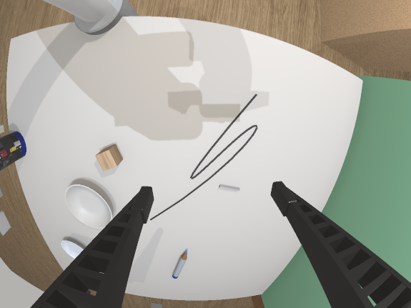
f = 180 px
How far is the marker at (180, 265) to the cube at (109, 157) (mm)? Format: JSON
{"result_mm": 318}
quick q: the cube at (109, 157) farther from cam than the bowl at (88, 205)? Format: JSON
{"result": false}
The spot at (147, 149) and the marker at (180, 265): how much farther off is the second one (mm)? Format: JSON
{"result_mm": 103}
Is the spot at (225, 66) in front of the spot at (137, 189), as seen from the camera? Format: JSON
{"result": true}
